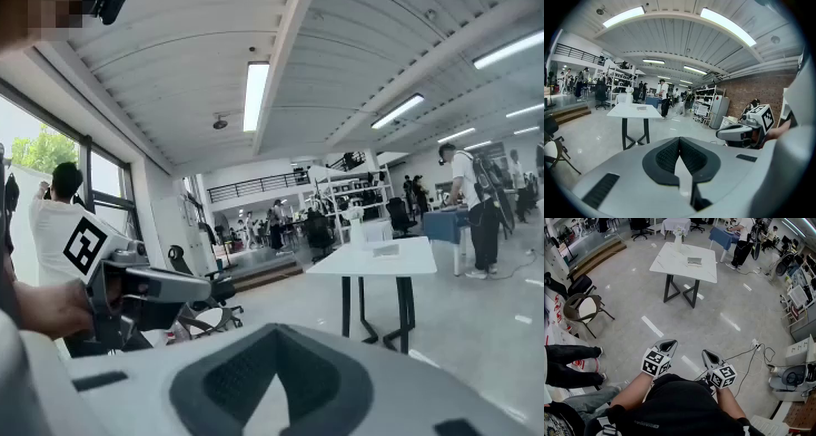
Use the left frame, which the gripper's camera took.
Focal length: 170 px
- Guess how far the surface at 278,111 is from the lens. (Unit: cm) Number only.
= 268.2
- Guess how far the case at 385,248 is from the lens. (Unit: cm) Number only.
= 87.1
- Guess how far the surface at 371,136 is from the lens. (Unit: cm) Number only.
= 417.9
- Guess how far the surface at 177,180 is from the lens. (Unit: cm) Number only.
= 381.2
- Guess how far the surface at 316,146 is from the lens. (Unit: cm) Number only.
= 416.6
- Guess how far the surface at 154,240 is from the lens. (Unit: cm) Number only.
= 214.6
